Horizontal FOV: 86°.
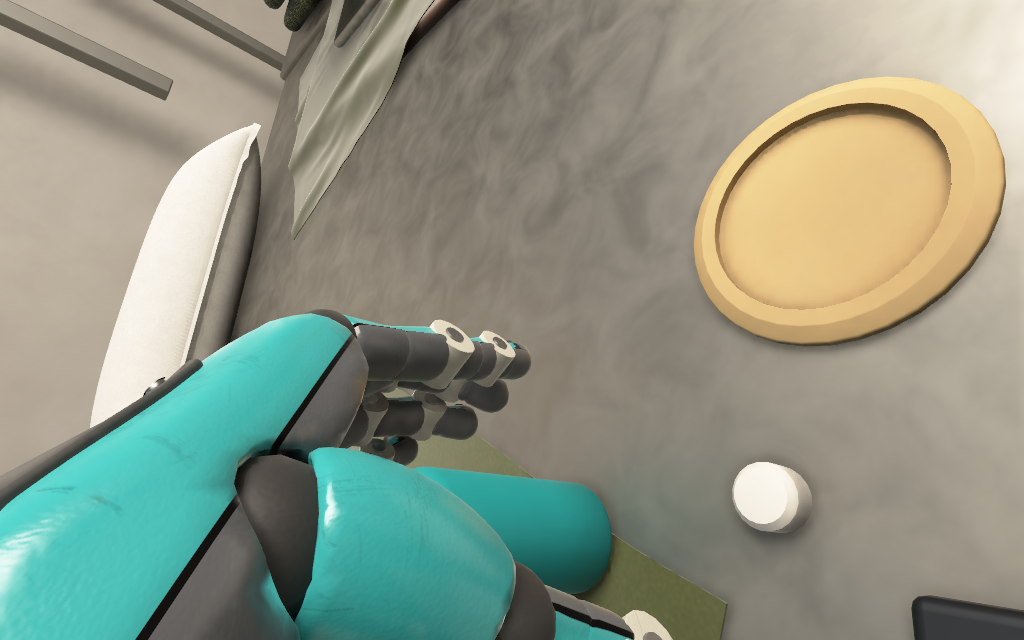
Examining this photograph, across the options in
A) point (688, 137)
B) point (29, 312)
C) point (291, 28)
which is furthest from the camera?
point (29, 312)

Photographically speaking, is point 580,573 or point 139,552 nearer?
point 139,552

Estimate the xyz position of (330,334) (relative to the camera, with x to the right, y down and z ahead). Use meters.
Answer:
(-0.026, 0.002, 0.081)

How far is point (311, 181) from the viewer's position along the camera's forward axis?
3.328 feet

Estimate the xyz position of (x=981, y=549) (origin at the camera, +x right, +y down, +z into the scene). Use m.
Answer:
(0.169, 0.083, 0.200)

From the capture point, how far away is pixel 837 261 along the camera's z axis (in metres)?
0.264

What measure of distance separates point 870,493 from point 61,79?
2304 mm

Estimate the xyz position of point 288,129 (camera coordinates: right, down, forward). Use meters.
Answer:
(-0.523, -0.446, 1.299)

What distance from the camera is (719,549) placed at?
10.63 inches

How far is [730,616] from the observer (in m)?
0.258

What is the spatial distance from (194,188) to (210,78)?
1208 millimetres

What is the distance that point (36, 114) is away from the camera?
166.9 cm

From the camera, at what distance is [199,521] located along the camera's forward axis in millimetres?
47

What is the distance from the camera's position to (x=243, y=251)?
1148 millimetres

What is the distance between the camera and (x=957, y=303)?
226 mm

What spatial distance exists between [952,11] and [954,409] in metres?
0.187

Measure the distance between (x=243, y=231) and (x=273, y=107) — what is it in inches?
49.66

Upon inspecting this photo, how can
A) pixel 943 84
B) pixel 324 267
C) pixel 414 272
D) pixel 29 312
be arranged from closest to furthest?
pixel 943 84
pixel 414 272
pixel 324 267
pixel 29 312

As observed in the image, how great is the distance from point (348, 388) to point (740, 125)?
1.076ft

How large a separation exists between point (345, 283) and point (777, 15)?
578 mm

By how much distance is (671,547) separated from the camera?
11.38 inches

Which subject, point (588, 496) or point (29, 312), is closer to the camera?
point (588, 496)

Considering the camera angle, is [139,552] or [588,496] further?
[588,496]
